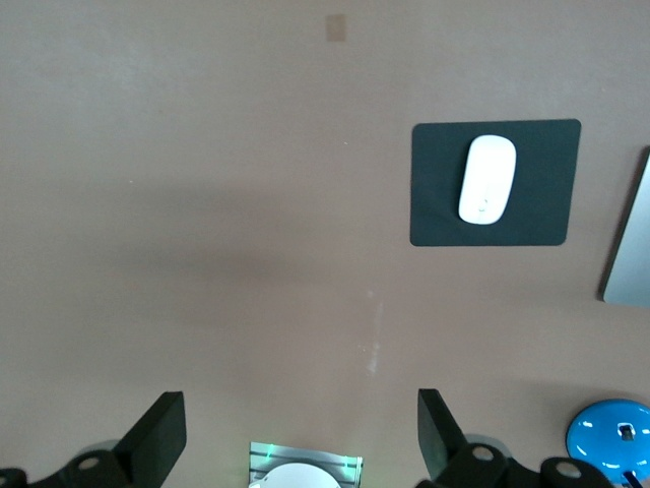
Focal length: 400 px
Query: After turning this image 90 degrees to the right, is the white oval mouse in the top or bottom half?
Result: Bottom.
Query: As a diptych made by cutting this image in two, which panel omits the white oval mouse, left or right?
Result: Left.
